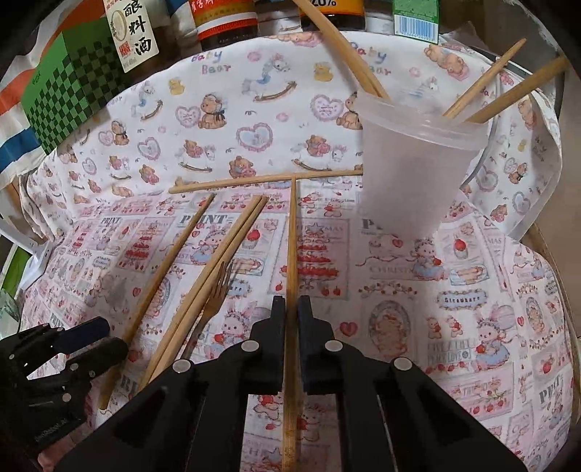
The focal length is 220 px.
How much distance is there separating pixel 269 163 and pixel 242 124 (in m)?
0.052

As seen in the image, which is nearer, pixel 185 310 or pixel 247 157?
pixel 185 310

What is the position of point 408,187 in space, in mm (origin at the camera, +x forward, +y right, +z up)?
(127, 76, 37)

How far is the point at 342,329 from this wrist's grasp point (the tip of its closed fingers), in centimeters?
3.4

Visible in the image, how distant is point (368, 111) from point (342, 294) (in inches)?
4.57

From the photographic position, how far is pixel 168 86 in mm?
147

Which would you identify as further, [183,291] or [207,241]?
[207,241]

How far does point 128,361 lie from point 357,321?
0.173 m

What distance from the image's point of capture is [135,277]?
0.172 m

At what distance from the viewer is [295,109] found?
171 millimetres

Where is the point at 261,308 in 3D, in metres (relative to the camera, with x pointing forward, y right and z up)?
(0.143, -0.019, -0.042)

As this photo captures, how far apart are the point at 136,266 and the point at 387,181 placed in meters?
0.230

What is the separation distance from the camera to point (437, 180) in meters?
0.112

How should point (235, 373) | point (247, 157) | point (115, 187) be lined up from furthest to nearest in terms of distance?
1. point (115, 187)
2. point (247, 157)
3. point (235, 373)

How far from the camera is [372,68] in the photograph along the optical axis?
0.128 meters

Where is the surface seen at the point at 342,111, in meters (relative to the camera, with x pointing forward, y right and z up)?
(0.168, 0.046, 0.117)

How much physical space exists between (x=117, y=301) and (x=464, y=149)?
0.286 metres

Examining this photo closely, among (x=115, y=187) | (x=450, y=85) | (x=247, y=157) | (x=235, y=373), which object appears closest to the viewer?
(x=235, y=373)

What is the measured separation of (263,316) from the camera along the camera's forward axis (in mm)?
139

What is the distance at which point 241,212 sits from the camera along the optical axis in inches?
8.09

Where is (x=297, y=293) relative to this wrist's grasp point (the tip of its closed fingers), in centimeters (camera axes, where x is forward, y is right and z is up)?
(1.1, 0.3, 0.6)

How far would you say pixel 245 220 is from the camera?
0.191 m

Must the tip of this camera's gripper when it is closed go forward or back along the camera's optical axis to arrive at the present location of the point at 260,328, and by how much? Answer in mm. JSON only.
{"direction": "back", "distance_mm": 39}

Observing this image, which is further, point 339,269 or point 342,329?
point 339,269

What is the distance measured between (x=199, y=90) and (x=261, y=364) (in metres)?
0.215

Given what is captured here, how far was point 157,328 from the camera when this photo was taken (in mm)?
138

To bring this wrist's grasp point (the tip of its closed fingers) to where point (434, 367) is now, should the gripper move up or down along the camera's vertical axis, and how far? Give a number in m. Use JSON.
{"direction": "down", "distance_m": 0.038}
